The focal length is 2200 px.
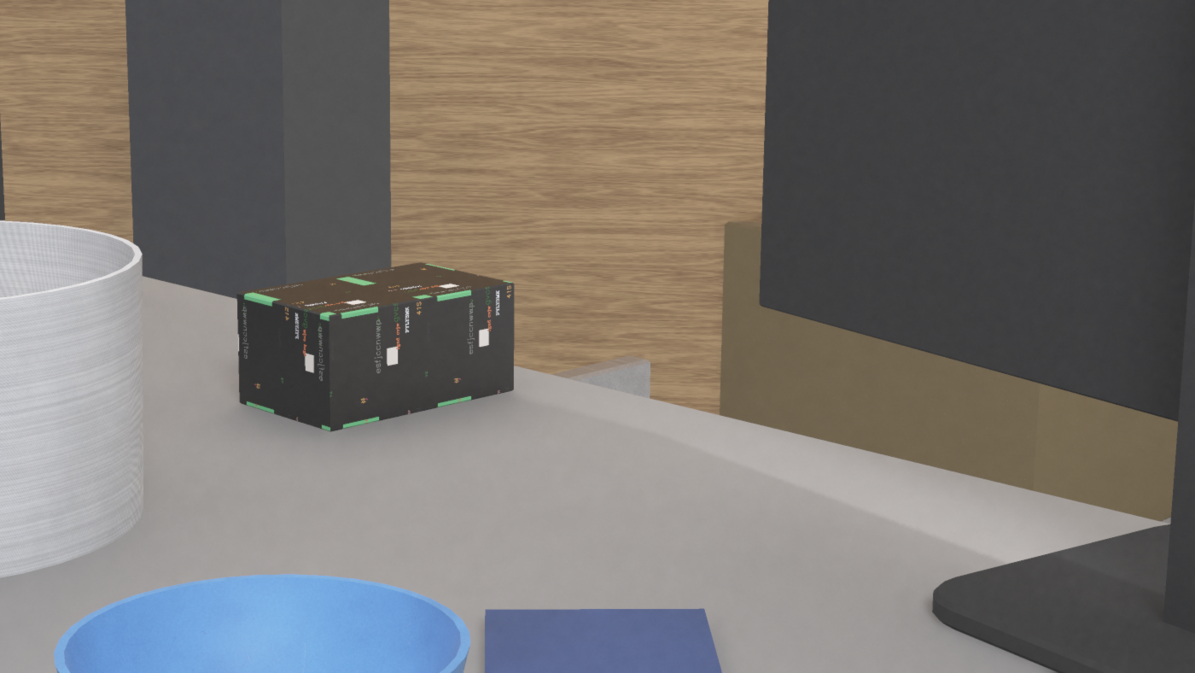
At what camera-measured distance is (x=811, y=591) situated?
0.885m

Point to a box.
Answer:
(375,344)

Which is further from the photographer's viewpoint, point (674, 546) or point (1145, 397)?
point (674, 546)

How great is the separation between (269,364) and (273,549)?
22.6cm

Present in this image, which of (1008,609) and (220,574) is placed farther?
(220,574)

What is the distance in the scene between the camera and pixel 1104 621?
827 mm

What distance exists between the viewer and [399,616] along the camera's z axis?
0.736 metres

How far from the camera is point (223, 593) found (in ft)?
2.445

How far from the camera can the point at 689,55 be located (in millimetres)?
3468

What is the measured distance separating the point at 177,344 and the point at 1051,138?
23.72 inches

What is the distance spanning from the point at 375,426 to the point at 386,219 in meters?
1.641

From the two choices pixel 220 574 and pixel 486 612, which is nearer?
pixel 486 612

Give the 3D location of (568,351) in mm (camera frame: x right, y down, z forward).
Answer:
(-47, 24, 3579)

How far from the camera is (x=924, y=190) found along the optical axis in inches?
37.08

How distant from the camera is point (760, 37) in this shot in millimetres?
3459

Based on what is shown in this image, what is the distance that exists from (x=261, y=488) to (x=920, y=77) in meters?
0.352

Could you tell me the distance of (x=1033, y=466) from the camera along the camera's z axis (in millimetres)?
3193

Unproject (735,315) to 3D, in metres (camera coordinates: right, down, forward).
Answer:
(0.222, -0.034, 3.536)
